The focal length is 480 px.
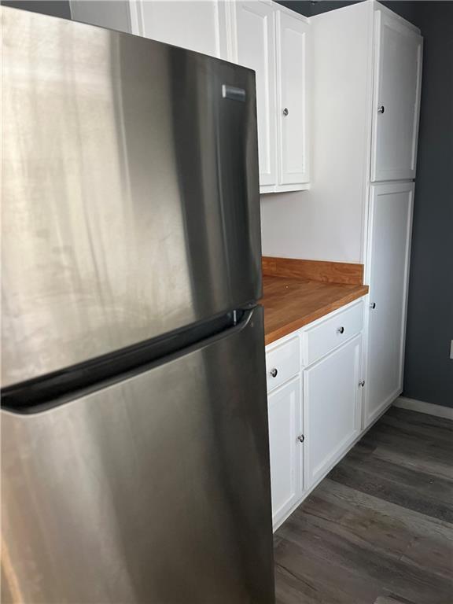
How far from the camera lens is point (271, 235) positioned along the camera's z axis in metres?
2.59

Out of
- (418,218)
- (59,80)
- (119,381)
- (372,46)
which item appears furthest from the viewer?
(418,218)

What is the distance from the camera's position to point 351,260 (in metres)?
2.33

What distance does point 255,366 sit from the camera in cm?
112

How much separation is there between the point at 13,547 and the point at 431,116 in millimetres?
2677

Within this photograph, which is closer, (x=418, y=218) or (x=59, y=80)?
(x=59, y=80)

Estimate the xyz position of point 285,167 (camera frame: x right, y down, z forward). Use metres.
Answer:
(0.27, -0.61, 2.16)

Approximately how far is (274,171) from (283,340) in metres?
0.79

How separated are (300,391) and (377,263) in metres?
0.86

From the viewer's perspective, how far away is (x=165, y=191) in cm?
82

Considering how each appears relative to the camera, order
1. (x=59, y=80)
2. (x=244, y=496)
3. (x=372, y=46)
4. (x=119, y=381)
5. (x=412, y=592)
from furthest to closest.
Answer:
1. (x=372, y=46)
2. (x=412, y=592)
3. (x=244, y=496)
4. (x=119, y=381)
5. (x=59, y=80)

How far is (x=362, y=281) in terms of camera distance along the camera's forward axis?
7.60 feet

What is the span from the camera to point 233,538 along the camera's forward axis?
44.3 inches

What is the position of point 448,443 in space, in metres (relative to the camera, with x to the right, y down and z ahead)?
(1.18, 0.75, 2.54)

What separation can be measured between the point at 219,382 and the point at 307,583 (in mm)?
1131

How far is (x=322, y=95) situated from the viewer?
2262 mm

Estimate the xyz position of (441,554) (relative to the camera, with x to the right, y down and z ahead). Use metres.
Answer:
(0.81, 0.95, 1.80)

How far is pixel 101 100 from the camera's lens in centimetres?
70

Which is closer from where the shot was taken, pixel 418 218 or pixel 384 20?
pixel 384 20

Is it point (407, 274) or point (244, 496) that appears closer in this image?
point (244, 496)

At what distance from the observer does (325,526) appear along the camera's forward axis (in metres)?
1.97

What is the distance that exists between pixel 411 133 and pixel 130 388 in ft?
7.53

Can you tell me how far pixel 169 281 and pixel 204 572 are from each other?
66 centimetres
